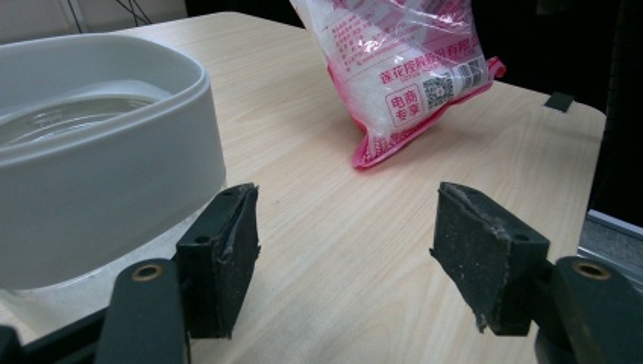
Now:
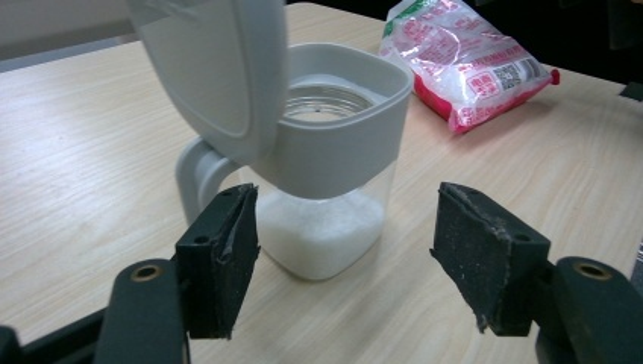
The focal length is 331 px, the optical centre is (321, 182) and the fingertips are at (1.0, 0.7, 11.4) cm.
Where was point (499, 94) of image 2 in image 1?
[421, 116]
